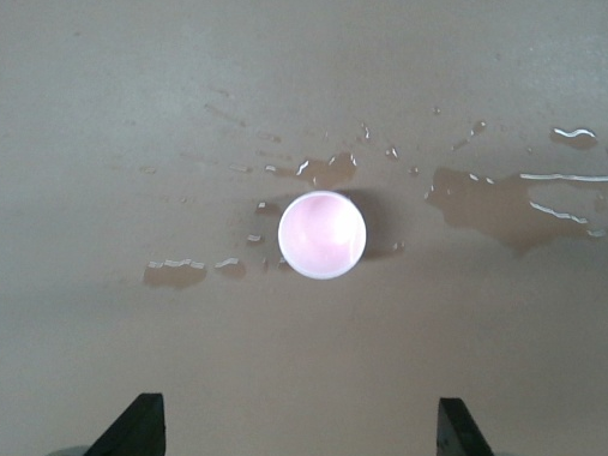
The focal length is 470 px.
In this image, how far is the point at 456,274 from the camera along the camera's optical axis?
1.598 ft

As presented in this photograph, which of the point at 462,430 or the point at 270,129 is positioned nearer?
the point at 462,430

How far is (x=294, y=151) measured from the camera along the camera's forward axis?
478mm

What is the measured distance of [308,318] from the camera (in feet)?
1.697

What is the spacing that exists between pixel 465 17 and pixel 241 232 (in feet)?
1.000

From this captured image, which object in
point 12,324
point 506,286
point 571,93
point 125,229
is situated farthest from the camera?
point 12,324

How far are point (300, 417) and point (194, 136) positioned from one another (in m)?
0.342

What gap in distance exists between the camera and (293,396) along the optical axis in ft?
1.776

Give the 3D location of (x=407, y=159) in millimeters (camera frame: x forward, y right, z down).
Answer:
(466, 104, -69)

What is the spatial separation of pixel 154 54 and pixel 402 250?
318 millimetres

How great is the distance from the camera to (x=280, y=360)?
1.749 feet

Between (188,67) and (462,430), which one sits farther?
(188,67)

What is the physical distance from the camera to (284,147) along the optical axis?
47.7 cm

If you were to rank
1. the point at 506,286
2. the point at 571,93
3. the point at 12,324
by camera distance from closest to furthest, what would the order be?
the point at 571,93
the point at 506,286
the point at 12,324

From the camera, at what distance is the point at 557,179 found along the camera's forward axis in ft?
1.487

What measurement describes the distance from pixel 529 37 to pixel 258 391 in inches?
18.55

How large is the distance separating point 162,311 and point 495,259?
14.67 inches

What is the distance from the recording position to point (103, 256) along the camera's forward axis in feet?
1.729

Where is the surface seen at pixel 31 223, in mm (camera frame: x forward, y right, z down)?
(527, -299, -4)

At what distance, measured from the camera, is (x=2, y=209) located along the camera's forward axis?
52.7 centimetres

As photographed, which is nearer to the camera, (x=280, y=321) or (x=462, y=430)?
(x=462, y=430)

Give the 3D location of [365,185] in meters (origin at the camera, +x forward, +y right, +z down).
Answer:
(0.477, 0.063, -0.043)

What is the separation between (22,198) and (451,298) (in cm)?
47.9
